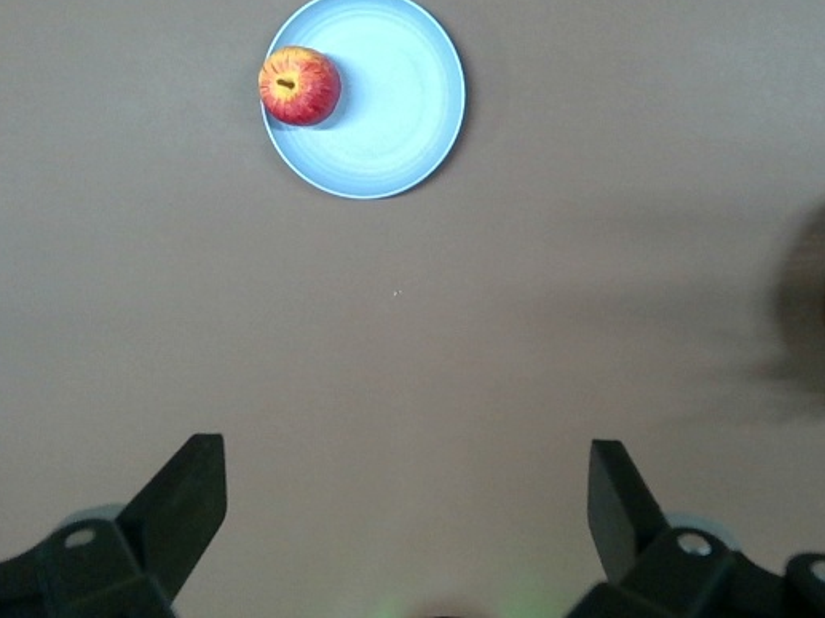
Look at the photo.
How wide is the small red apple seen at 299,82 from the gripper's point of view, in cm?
Roughly 7.4 cm.
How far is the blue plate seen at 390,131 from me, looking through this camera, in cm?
Roughly 61.8 cm.
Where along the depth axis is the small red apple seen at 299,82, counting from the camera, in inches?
Roughly 22.1 in.
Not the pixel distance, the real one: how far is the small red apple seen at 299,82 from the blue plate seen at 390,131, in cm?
Roughly 10.2 cm.
